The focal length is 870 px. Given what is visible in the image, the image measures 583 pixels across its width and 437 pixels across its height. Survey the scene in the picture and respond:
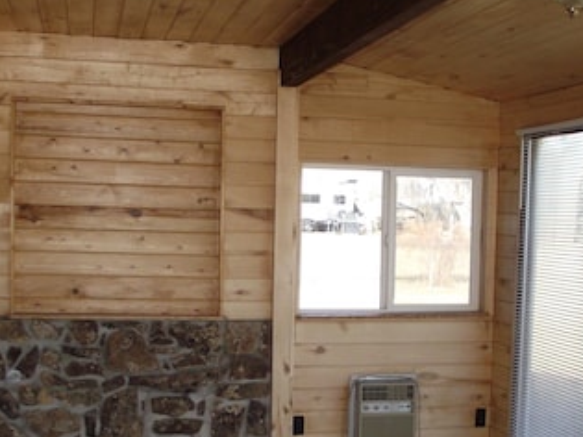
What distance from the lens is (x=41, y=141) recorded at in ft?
15.6

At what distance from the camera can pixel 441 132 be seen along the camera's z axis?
206 inches

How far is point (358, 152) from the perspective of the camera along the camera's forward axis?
5.11 m

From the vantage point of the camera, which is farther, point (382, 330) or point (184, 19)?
point (382, 330)

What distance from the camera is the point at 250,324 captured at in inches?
192

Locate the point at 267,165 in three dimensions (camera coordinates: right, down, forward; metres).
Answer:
(-0.14, -0.30, 4.95)

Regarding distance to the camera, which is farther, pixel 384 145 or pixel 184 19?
pixel 384 145

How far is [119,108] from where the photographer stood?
189 inches

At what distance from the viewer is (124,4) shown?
405 centimetres

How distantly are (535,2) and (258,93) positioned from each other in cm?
192

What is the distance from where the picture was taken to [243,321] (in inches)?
192

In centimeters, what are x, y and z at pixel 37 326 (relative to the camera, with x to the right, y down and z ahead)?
(-136, 58, 463)

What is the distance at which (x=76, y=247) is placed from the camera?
187 inches

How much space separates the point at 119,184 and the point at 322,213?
119 cm

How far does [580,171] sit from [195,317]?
7.31 ft

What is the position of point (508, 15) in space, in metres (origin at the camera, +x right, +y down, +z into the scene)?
(0.90, -0.84, 3.63)

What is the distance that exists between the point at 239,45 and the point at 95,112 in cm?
88

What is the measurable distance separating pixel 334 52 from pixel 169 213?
144 centimetres

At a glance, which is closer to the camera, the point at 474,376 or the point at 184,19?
the point at 184,19

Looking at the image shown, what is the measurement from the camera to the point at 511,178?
16.9 feet

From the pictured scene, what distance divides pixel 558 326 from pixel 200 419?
2.04m
